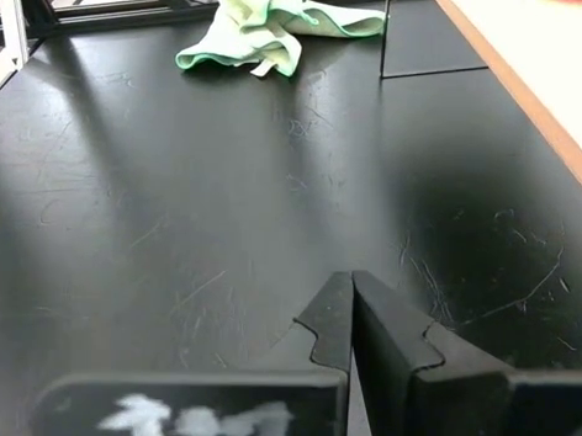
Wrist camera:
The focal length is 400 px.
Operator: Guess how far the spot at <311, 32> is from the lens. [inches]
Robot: Roughly 21.5 in from the viewpoint.
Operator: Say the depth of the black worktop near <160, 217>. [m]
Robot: The black worktop near <160, 217> sits about 0.348 m away.
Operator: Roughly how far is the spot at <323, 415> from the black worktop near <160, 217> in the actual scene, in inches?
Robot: Somewhere around 13.2 in.
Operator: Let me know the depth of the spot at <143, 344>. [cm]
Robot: Somewhere near 26.8 cm.
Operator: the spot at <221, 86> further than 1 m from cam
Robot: Nope.
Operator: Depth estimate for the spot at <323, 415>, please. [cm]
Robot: Maybe 3.4 cm.
